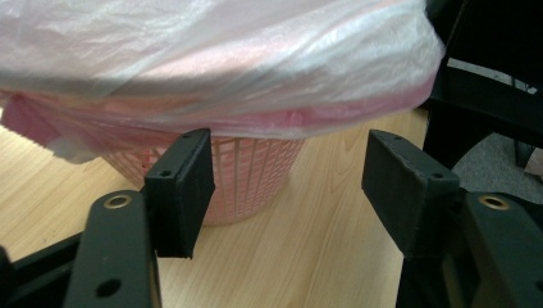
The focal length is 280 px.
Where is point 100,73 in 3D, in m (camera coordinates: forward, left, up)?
(0.130, 0.081, 0.038)

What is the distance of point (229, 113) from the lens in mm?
140

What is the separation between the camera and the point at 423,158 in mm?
87

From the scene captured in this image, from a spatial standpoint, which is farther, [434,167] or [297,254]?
[297,254]

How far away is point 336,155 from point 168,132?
278mm

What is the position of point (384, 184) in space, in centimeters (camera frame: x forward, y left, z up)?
(9.8, -4.0, -1.1)

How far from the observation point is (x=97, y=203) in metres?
0.074

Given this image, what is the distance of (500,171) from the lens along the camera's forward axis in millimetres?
1128

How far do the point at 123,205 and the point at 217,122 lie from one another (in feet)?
0.253

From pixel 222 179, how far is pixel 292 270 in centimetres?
14.9

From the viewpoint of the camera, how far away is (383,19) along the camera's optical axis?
14.8 cm

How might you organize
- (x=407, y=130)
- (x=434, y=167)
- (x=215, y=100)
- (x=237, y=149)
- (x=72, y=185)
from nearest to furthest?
(x=434, y=167)
(x=215, y=100)
(x=237, y=149)
(x=72, y=185)
(x=407, y=130)

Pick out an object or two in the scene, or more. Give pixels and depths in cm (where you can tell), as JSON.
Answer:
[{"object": "overhanging bag", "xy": [224, 51]}, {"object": "basket", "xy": [250, 173], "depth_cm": 22.0}]

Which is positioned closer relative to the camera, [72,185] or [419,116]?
[72,185]

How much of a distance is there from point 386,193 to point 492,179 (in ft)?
4.315

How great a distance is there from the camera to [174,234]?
0.082m

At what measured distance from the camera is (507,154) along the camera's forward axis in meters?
1.185

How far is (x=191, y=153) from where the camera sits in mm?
91
